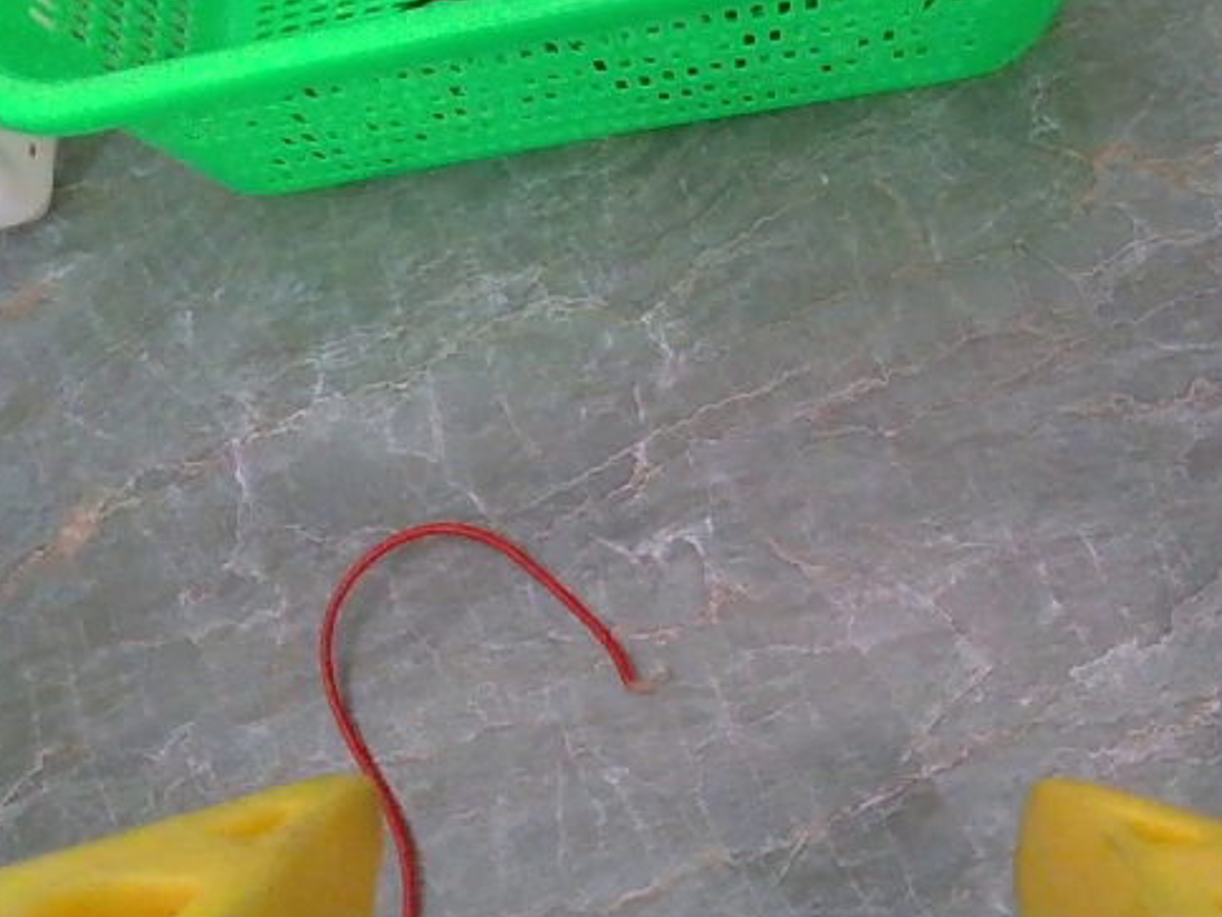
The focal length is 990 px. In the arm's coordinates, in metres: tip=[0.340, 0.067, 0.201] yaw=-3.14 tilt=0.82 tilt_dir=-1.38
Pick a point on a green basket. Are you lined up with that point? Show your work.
Green basket: pixel (640, 46)
Spot straight below the gripper: (834, 816)
Error right in the image ≈ -0.041 m
Error up in the image ≈ 0.202 m
Image right, in the arm's axes = (cos(yaw), sin(yaw)) = (cos(-3.14), sin(-3.14)) = (-1.000, -0.002)
Image up, in the arm's axes = (-sin(yaw), cos(yaw)) = (0.002, -1.000)
Move = error right · image right + error up · image up = -0.041 · (-1.000, -0.002) + 0.202 · (0.002, -1.000) = (0.041, -0.202) m
Target = tip + move = (0.340, 0.067) + (0.041, -0.202) = (0.381, -0.135) m
Distance to move = √(0.041² + (-0.202)²) = 0.206 m
Lined up (within 0.02 m)? 0.206 ≥ 0.02, so no
